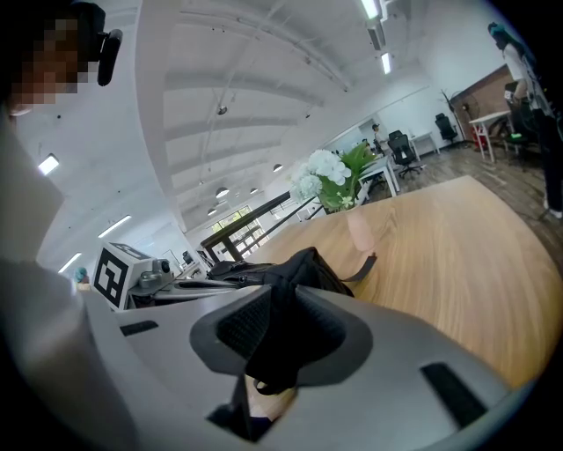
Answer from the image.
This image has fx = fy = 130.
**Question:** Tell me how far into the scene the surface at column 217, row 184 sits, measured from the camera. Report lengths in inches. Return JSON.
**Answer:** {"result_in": 209}

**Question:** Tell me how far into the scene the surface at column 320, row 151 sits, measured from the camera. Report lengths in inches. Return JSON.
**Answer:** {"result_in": 10}

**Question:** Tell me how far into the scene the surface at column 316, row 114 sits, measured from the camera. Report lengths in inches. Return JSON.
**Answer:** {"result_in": 173}

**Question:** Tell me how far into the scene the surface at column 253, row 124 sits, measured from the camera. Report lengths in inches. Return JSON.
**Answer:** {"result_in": 148}

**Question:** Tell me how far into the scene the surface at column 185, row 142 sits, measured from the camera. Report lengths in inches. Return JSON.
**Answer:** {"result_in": 109}

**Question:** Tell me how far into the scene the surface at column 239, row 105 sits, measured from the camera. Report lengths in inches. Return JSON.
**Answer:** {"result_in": 105}

